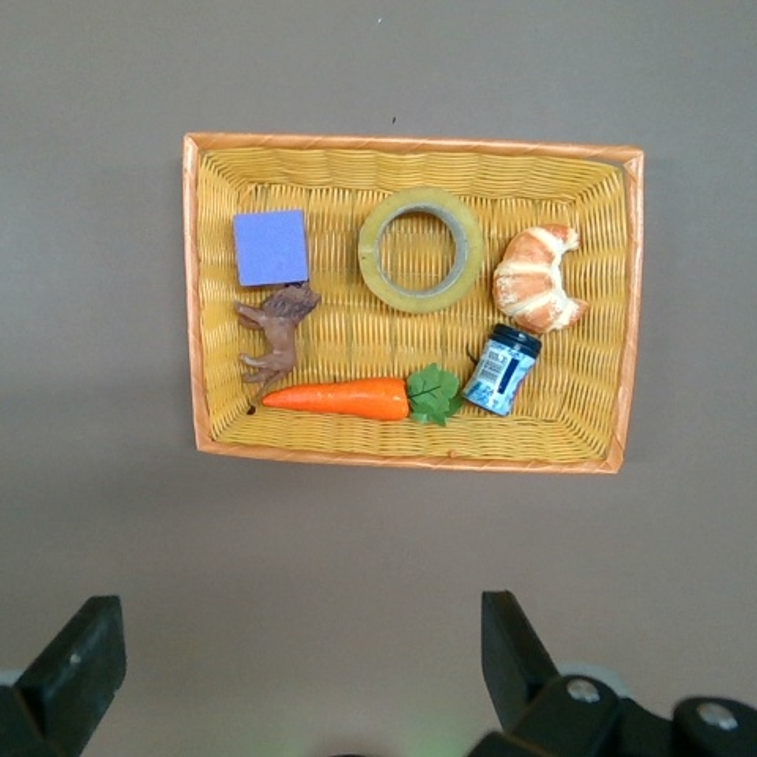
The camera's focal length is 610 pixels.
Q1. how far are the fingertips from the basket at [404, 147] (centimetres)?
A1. 43.8

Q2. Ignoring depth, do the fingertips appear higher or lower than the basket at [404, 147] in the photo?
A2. lower

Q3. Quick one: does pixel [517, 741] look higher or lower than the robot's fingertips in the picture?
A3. lower

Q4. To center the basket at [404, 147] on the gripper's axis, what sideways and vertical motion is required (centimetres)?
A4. right: 6.5, up: 21.5

